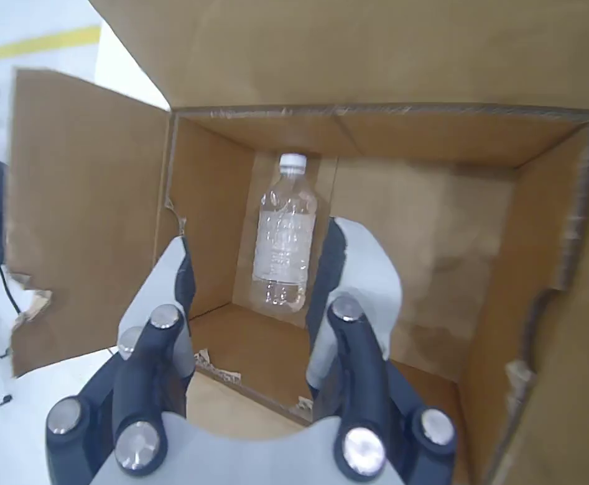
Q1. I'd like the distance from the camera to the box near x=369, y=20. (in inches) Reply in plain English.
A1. Approximately 5.8 in.

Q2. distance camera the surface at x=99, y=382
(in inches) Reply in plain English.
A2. Estimated at 2.9 in.

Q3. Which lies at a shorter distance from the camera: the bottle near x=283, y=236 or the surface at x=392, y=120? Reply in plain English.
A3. The surface at x=392, y=120 is closer to the camera.

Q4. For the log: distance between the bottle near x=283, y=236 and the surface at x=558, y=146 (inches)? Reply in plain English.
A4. Straight line: 9.5 in.

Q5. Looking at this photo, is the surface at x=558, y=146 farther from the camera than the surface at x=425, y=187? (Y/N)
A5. N

